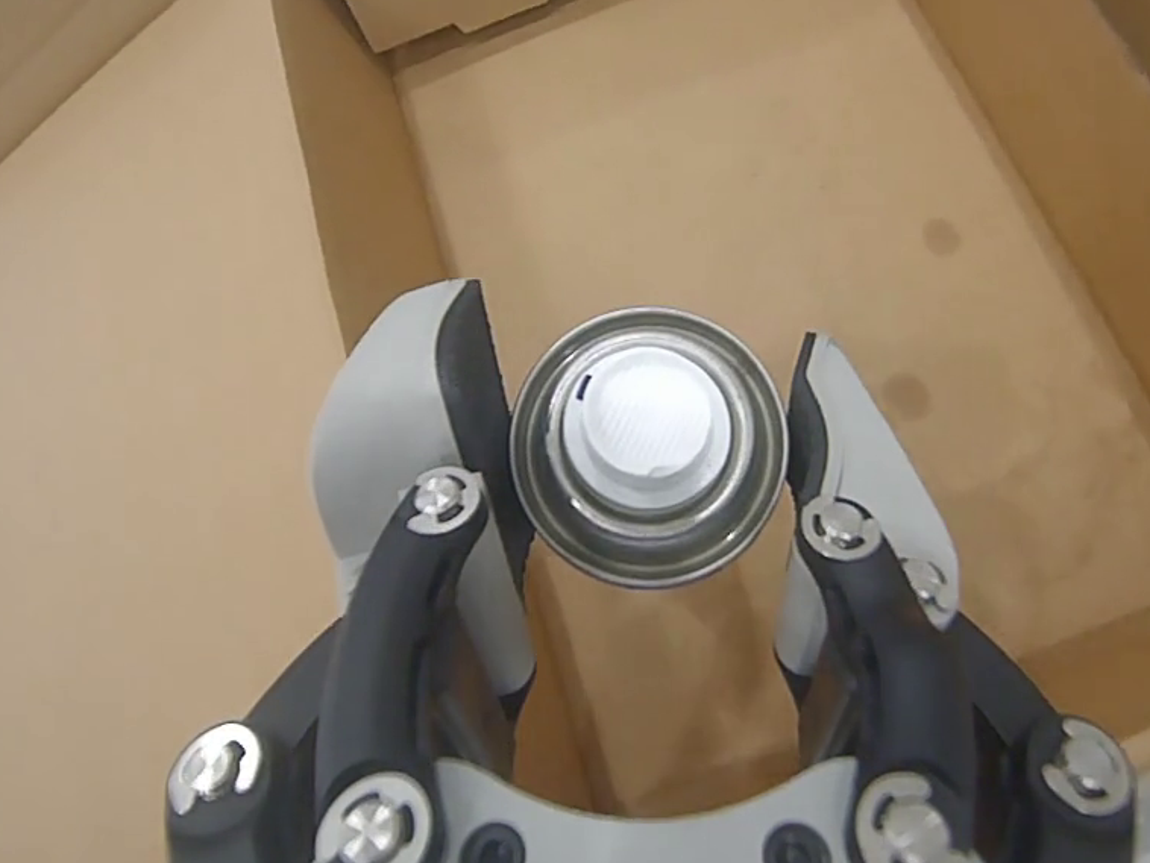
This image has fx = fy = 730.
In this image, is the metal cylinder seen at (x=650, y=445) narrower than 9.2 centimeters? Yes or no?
yes
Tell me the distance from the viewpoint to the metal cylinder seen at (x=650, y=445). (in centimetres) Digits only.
11.2
